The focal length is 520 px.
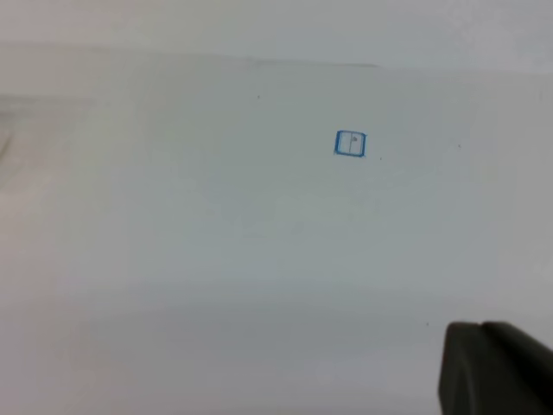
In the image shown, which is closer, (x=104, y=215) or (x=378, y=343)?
(x=378, y=343)

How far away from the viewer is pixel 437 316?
316 millimetres

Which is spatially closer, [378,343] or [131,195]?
[378,343]

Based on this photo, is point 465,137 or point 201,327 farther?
point 465,137

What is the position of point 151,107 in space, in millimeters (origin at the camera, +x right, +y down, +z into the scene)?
(-100, -99, 454)

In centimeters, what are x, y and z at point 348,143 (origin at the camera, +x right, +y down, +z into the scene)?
(6.8, -6.7, 44.3)

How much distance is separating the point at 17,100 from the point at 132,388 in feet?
0.96

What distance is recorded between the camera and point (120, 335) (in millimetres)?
284

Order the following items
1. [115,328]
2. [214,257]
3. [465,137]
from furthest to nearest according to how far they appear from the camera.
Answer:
[465,137] → [214,257] → [115,328]

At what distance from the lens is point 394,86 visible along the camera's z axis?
52.6 centimetres

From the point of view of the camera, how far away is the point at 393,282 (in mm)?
333

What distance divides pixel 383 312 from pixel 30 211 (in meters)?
0.23

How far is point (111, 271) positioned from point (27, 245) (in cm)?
5.6

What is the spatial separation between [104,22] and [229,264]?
0.33 meters

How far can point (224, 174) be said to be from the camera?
0.40 meters

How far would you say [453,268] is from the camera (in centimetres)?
34.7

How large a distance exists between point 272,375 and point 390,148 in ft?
0.79

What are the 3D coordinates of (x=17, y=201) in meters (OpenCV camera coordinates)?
(-0.166, -0.014, 0.352)

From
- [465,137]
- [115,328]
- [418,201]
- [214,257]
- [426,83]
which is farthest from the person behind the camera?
[426,83]

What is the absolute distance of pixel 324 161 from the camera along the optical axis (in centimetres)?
42.1

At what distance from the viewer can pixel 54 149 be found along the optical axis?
39.8 centimetres

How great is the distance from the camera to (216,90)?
0.49m

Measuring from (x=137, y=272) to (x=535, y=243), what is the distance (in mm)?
273
